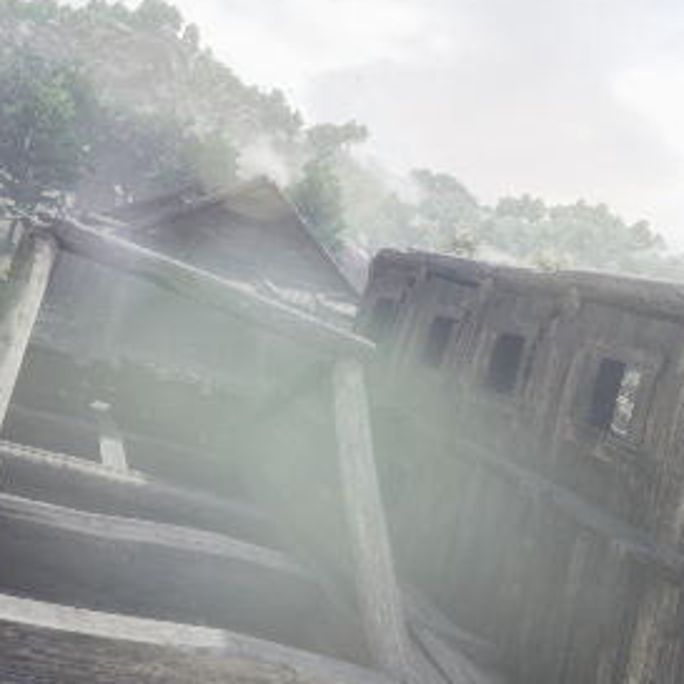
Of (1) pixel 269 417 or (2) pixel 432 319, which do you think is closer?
(1) pixel 269 417

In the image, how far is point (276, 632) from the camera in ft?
33.8

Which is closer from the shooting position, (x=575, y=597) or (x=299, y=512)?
(x=575, y=597)

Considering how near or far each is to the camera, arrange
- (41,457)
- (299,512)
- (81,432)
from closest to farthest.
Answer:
(41,457)
(299,512)
(81,432)

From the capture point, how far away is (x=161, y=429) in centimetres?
1602

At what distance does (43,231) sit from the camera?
10.6 metres

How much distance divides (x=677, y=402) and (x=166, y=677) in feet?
20.9

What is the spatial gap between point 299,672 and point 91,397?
8448 millimetres

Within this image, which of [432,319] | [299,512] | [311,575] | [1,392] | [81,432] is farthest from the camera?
[432,319]

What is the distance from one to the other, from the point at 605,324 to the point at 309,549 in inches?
194

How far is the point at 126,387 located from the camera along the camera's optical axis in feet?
48.4

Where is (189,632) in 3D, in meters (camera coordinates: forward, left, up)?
(7.60, 1.43, -2.57)

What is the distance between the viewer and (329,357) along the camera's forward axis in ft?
41.0

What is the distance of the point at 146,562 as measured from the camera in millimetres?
9393

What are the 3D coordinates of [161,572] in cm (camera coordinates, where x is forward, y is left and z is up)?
(948, 212, -257)

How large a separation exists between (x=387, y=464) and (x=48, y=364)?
251 inches

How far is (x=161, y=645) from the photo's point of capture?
286 inches

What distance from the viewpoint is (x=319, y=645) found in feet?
32.1

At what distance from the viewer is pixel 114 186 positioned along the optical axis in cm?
6655

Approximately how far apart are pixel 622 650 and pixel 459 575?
2.97 metres

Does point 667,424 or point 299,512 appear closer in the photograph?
point 667,424

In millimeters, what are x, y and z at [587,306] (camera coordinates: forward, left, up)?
(11574, -3321, 567)

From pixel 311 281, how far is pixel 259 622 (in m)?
18.0
